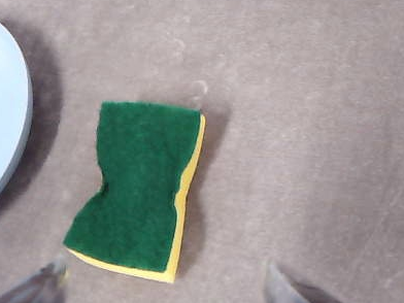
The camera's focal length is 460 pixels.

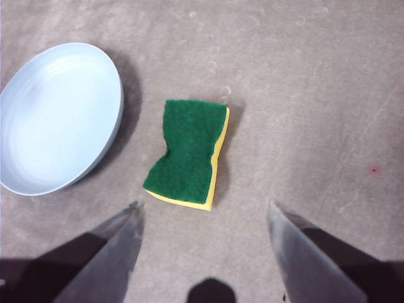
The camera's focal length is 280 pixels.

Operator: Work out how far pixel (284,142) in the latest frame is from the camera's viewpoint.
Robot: 28.3 centimetres
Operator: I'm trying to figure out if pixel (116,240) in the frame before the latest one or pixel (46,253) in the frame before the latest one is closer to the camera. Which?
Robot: pixel (116,240) in the frame before the latest one
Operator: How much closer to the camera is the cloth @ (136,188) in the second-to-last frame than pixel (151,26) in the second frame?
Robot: 11.0 centimetres
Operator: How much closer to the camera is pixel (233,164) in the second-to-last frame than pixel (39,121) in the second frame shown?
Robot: 8.1 centimetres
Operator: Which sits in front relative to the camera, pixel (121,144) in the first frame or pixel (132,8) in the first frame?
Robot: pixel (121,144) in the first frame
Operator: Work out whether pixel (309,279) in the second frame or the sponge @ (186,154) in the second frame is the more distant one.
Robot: the sponge @ (186,154) in the second frame
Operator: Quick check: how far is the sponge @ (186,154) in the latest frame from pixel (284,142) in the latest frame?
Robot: 9.7 centimetres
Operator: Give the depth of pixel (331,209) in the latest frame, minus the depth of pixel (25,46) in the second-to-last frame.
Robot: -12.3 centimetres
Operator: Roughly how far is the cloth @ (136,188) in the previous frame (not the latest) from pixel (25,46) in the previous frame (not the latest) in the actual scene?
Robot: 18.2 centimetres
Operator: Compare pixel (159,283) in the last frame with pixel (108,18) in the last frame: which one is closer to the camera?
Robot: pixel (159,283) in the last frame
